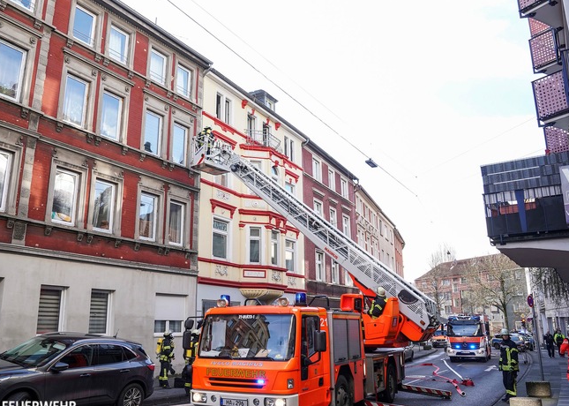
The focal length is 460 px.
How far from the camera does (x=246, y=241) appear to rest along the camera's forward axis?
2424 cm

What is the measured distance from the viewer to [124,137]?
61.3ft

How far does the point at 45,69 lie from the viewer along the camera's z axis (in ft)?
52.5

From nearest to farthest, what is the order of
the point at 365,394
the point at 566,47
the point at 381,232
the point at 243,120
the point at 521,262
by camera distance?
the point at 365,394, the point at 521,262, the point at 566,47, the point at 243,120, the point at 381,232

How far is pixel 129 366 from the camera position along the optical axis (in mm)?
10319

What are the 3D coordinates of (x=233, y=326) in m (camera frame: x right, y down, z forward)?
(-0.93, 2.23, 8.44)

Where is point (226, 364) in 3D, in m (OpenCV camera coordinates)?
(-1.00, 2.78, 7.99)

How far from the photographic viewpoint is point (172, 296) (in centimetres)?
1971

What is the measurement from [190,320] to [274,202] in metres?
9.91

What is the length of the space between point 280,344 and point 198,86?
1747 cm

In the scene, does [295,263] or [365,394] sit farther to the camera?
[295,263]

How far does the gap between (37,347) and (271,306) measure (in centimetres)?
499

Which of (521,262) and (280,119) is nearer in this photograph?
(521,262)

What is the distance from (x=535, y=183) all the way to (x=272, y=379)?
909cm

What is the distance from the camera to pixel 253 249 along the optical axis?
80.7 feet

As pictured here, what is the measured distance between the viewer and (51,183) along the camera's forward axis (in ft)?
51.3

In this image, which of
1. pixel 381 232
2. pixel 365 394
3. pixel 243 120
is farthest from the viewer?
pixel 381 232

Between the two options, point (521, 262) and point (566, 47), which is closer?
point (521, 262)

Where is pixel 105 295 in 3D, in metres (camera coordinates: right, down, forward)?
(-6.56, 3.38, 17.05)

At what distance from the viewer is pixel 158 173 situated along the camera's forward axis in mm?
19920

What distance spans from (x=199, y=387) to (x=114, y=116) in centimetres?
1366

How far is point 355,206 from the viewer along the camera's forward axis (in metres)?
41.1

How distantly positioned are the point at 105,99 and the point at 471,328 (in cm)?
2300
